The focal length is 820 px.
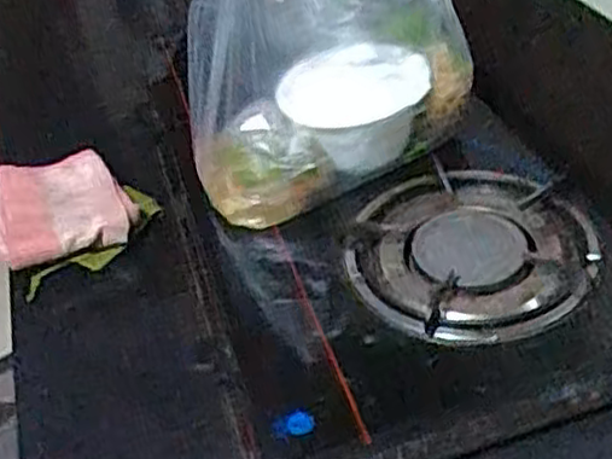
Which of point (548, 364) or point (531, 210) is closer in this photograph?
point (548, 364)

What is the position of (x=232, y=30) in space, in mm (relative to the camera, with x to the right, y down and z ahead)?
(-60, -163, 671)

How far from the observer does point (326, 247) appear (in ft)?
2.542

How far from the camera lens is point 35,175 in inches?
37.20

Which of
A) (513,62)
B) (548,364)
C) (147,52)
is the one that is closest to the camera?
(548,364)

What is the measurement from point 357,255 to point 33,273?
14.81 inches

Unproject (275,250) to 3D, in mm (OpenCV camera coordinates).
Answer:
(-28, 20, 778)

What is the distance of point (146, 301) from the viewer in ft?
2.963

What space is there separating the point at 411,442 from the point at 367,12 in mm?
345

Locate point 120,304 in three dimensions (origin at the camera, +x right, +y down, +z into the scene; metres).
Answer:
(-0.198, 0.080, 0.892)

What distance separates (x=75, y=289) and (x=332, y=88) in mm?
352

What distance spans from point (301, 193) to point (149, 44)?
162.2 cm

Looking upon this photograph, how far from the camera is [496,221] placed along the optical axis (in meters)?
0.692

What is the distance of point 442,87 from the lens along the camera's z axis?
72.6 centimetres

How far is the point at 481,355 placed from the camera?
23.71 inches

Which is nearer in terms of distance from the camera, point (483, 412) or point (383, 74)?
point (483, 412)

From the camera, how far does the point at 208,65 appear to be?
2.300 feet

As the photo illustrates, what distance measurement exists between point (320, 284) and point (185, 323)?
193 millimetres

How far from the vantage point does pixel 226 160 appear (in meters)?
0.722

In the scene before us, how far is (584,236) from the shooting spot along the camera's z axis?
0.662m

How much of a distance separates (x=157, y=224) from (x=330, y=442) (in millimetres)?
392

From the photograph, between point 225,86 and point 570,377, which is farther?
point 225,86

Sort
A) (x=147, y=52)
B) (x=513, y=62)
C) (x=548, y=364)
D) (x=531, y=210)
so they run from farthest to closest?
(x=147, y=52) > (x=513, y=62) > (x=531, y=210) > (x=548, y=364)
